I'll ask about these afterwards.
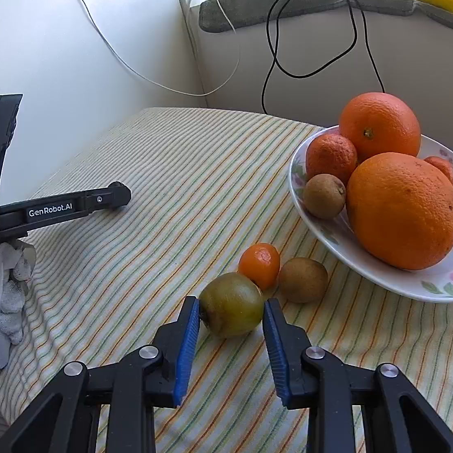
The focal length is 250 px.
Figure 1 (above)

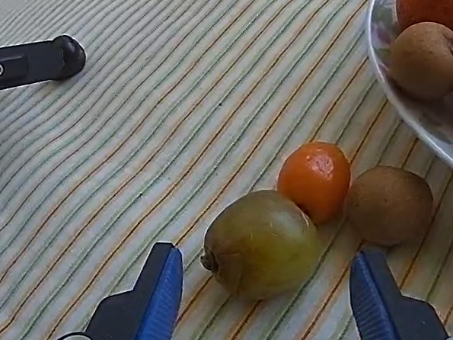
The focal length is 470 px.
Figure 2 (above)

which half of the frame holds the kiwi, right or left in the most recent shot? Right.
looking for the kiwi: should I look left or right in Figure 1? Right.
